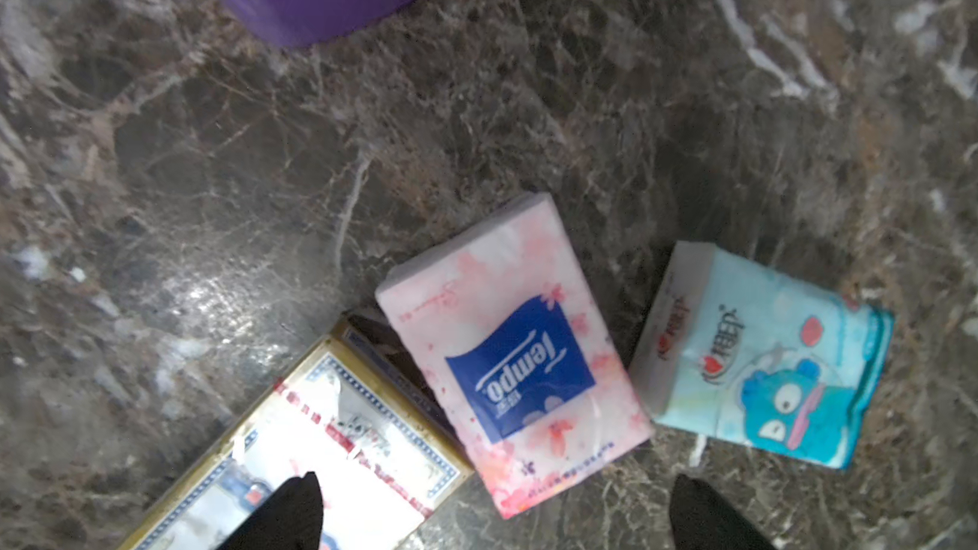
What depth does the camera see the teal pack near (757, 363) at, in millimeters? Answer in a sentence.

Along the camera's viewing axis, the teal pack near (757, 363) is 119 mm out.

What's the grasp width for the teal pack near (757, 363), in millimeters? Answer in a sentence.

The real-world width of the teal pack near (757, 363) is close to 49 mm.

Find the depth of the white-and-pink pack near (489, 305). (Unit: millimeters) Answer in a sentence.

From the lens, the white-and-pink pack near (489, 305) is about 103 mm away.

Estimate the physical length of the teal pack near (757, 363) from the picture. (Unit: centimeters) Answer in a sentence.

In the real world, the longest dimension of the teal pack near (757, 363) is about 7.3 cm.

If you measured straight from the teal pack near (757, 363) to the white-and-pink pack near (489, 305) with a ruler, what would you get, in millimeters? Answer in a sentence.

A straight line from the teal pack near (757, 363) to the white-and-pink pack near (489, 305) would be 82 mm long.

